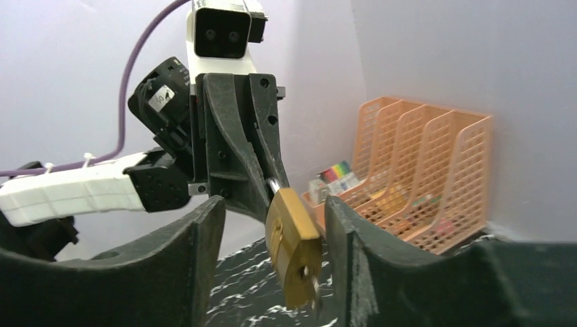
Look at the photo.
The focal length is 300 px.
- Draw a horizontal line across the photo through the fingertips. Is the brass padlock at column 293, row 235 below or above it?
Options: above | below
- below
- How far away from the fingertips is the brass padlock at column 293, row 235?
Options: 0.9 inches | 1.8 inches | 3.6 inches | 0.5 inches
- 0.9 inches
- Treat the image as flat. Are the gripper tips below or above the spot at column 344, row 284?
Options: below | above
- above
